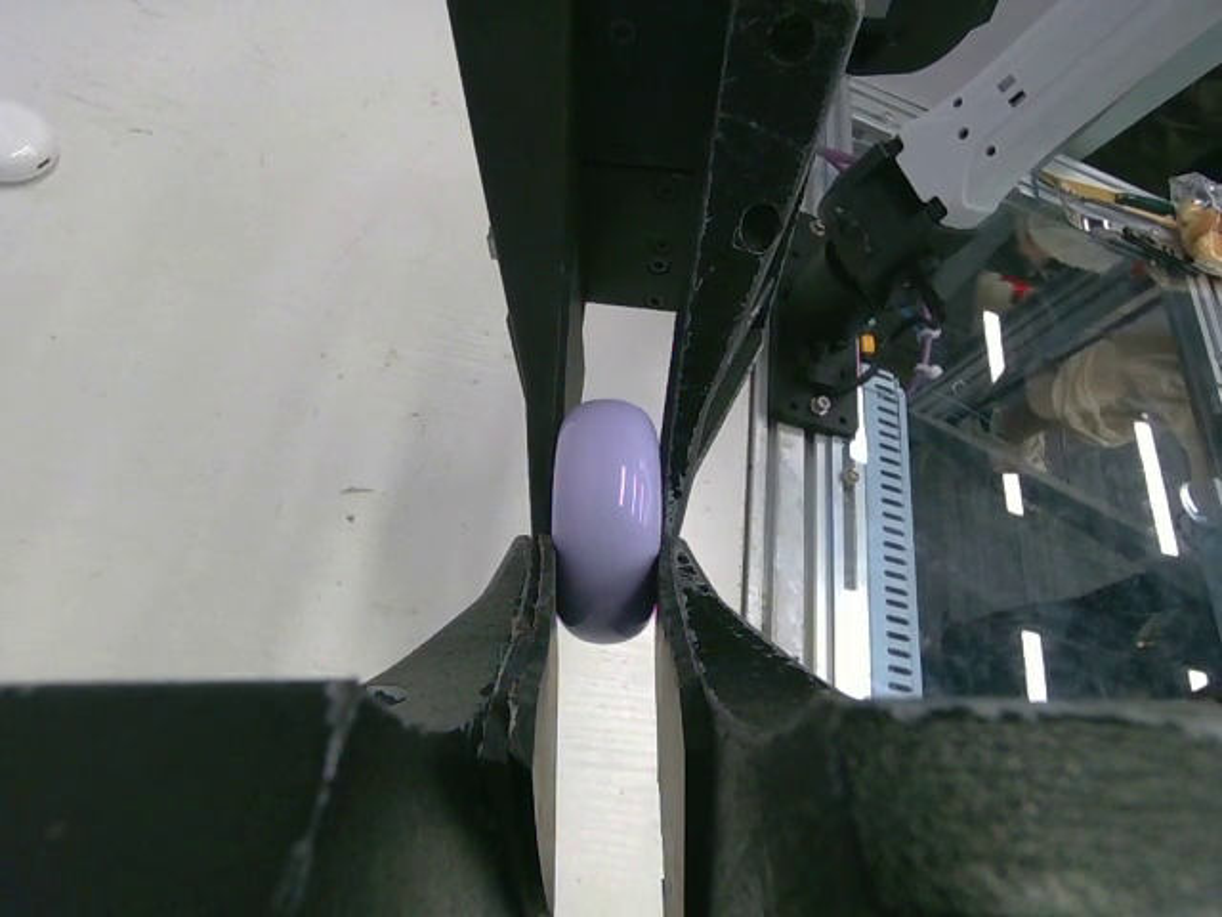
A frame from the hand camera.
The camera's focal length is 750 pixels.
Does the purple earbud measure less than 5 centimetres from side to side? Yes or no? Yes
Give an estimate of the overall length of the purple earbud. Around 4.7 centimetres, longest side.
Give me the range from the camera to the purple earbud. Looks like 13.7 centimetres.
